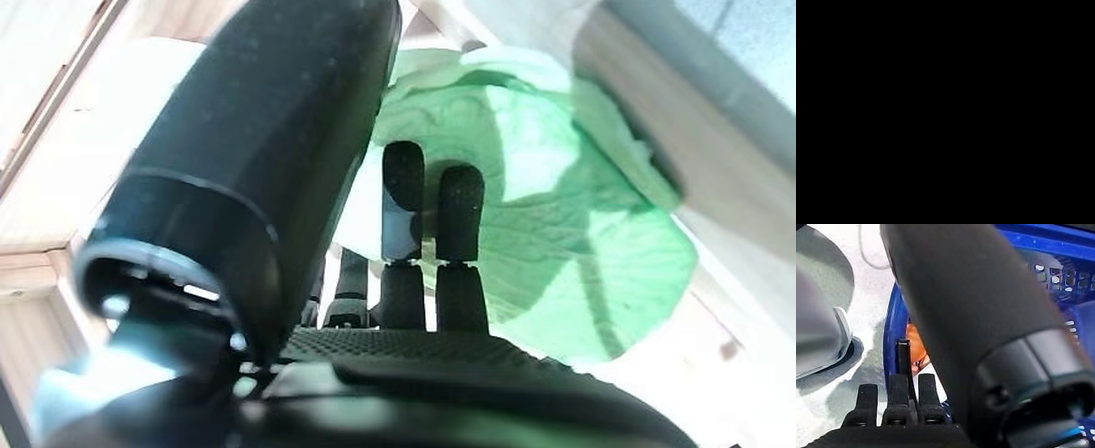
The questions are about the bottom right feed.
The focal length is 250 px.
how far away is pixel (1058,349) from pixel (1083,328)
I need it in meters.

roughly 0.531 m

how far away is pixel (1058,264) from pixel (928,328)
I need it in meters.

roughly 0.362 m

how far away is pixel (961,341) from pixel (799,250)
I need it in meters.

roughly 0.586 m

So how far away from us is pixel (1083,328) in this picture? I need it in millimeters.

The depth is 523 mm.

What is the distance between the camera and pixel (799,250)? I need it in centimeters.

That's 51.8 cm.

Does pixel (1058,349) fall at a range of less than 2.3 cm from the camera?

no

